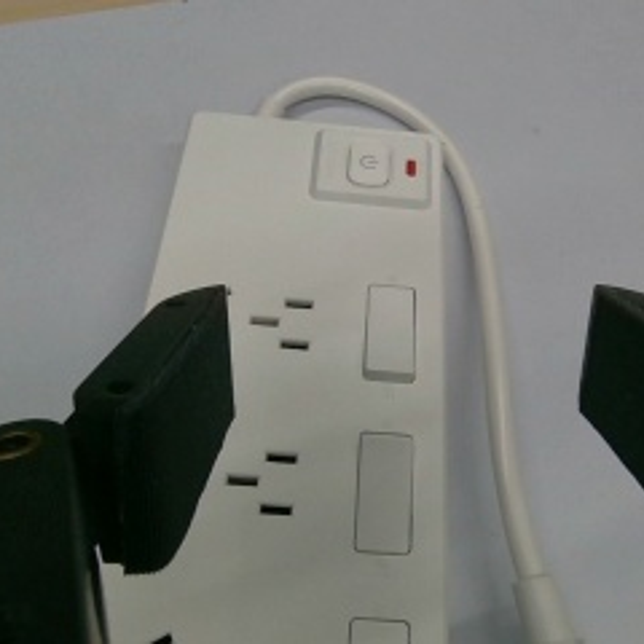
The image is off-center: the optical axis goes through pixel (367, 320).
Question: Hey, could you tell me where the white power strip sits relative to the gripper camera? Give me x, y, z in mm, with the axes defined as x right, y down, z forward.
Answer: (-20, -33, 180)

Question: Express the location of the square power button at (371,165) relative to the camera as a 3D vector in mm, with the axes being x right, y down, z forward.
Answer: (1, -50, 188)

